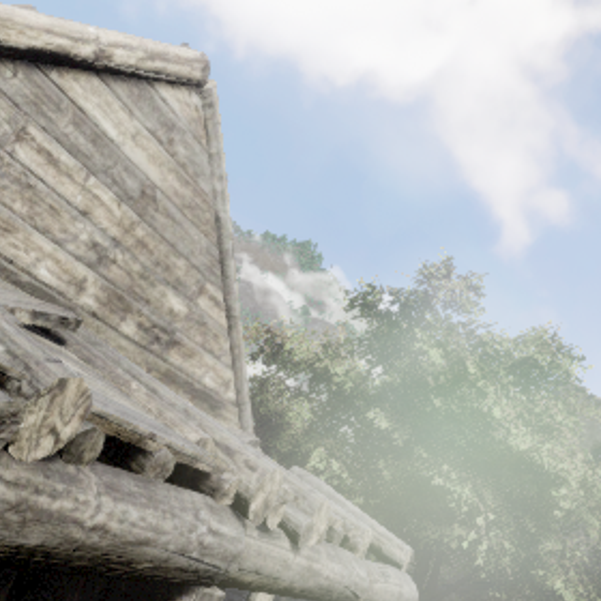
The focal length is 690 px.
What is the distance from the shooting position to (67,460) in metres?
4.16

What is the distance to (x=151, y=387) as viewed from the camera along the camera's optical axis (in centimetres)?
633

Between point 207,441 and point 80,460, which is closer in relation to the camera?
point 80,460

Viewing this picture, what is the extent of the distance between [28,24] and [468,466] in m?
13.5

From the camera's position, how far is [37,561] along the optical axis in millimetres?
4027

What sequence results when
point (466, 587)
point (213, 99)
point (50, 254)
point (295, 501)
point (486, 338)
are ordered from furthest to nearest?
point (466, 587)
point (486, 338)
point (213, 99)
point (295, 501)
point (50, 254)

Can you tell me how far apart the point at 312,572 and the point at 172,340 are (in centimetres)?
297

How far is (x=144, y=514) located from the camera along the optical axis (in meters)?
4.58

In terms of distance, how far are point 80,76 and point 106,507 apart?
3884mm

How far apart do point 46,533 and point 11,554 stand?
0.16 metres

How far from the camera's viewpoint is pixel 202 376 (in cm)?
912

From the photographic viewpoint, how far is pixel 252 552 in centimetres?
610

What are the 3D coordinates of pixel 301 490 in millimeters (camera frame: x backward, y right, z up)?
(-7392, 90, -1884)

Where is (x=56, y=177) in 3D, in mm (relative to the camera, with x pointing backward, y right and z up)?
(-6539, -2078, 1140)

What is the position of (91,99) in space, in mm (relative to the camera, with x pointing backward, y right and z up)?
(-6561, -1834, 1862)

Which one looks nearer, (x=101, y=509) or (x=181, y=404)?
(x=101, y=509)

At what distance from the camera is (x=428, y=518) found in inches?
662

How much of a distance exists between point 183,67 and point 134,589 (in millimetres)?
7236

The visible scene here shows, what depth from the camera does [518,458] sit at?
15.8 metres

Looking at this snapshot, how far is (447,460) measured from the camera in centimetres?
1530

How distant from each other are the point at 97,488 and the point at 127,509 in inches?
10.9

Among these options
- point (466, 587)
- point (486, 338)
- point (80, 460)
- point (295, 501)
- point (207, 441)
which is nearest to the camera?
point (80, 460)

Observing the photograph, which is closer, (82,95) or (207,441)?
(207,441)
